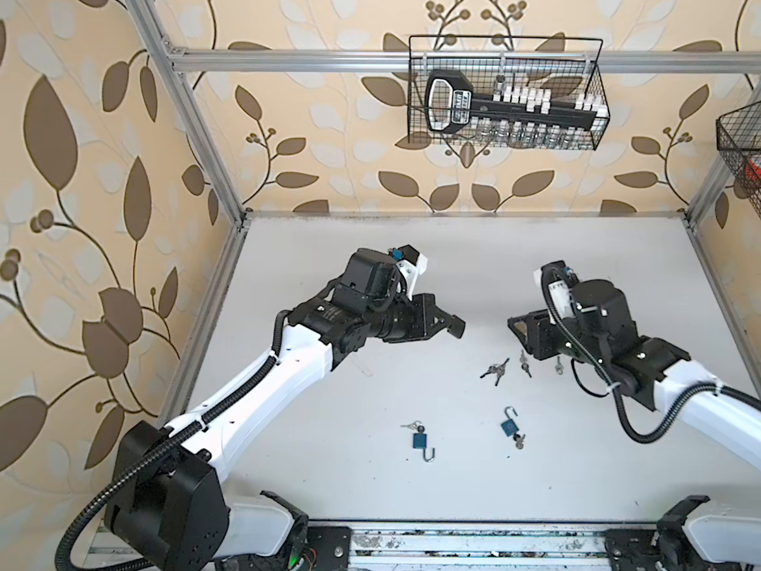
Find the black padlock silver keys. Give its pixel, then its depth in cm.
(498, 369), 95.6 cm
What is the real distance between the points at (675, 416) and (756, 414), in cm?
7.6
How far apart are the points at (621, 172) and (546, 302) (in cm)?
68.1
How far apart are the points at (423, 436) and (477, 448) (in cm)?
10.0
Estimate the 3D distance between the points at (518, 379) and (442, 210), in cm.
50.6
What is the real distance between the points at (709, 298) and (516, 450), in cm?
57.8
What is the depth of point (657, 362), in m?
0.591
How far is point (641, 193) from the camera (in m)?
1.213
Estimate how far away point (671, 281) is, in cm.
110.2
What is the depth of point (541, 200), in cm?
123.2
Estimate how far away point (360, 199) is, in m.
1.243
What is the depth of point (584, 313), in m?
0.638
